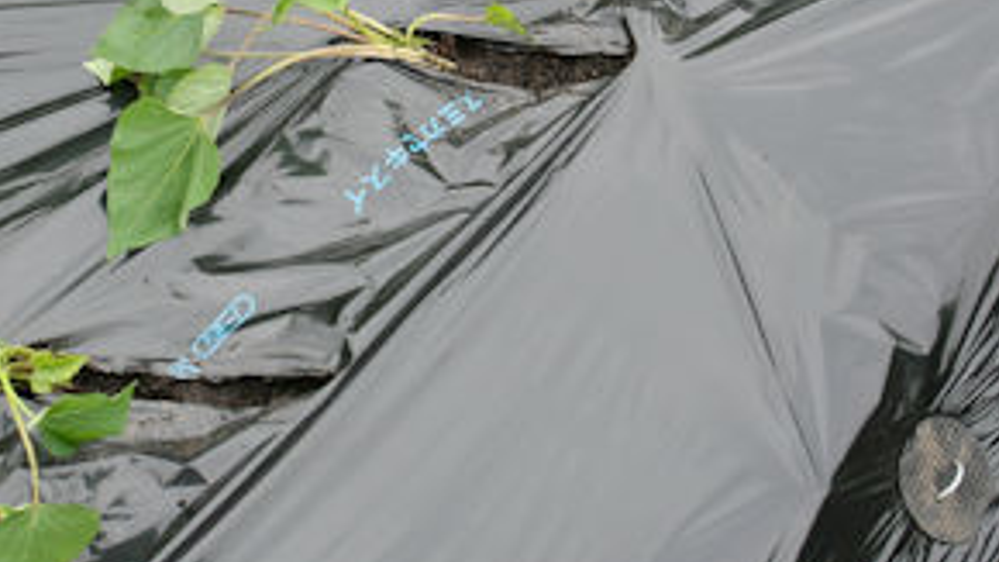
Query: Estimate how far from the lens point column 546, row 484 is.
Result: It's 102.8 cm away.
Query: The plant stem at column 346, row 53 — depth?
Result: It's about 117.4 cm away.
Query: From where this photo was taken, how far away is the green heart-shaped leaf at column 156, row 174?
Result: Estimated at 111.3 cm.
Query: How far from the camera would you say point column 980, row 422 is?
Result: I'd say 116.3 cm.
Query: Along the viewing direction, how far away is point column 570, row 522?
Result: It's roughly 102.3 cm from the lens.
Query: how far away is point column 473, row 198 from the camera in this shot
Result: Maybe 112.1 cm.
